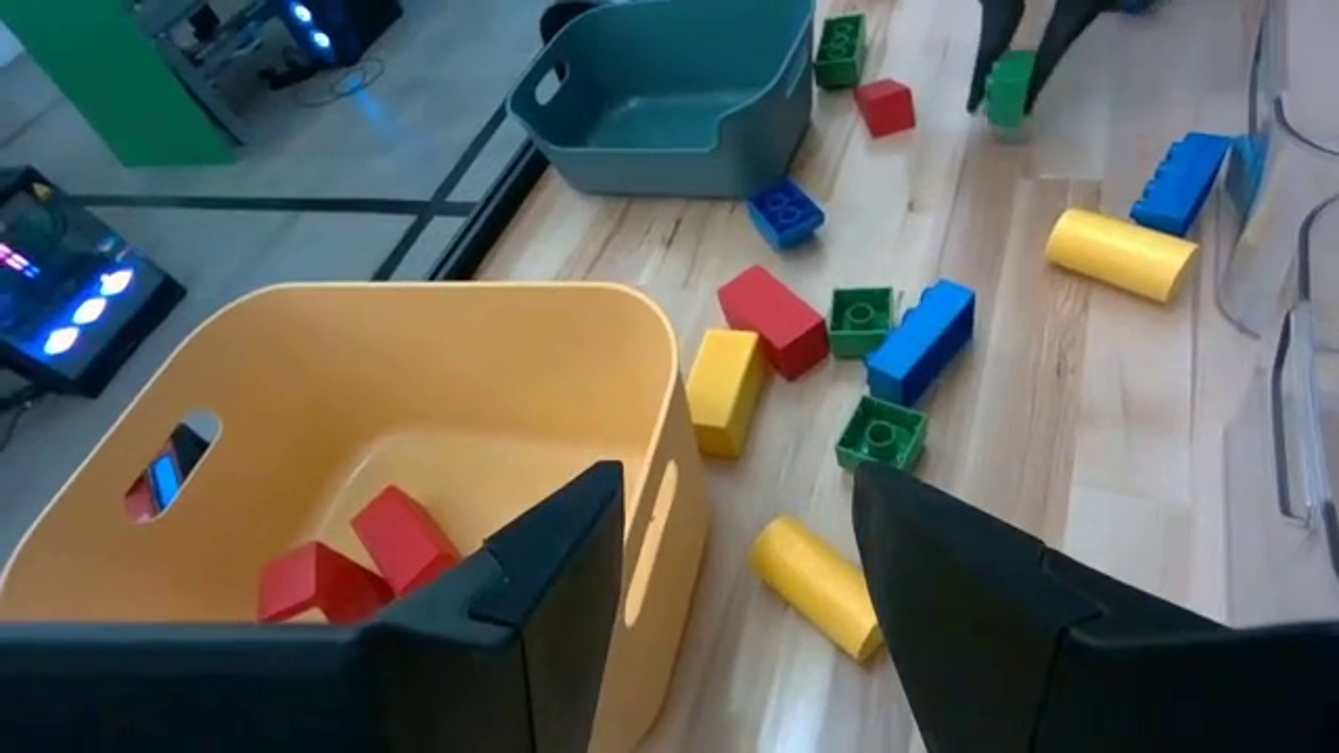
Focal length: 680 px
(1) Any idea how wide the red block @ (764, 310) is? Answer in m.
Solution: 0.031 m.
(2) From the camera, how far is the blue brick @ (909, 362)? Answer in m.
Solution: 0.322 m.
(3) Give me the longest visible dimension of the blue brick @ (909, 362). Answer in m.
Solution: 0.070 m.
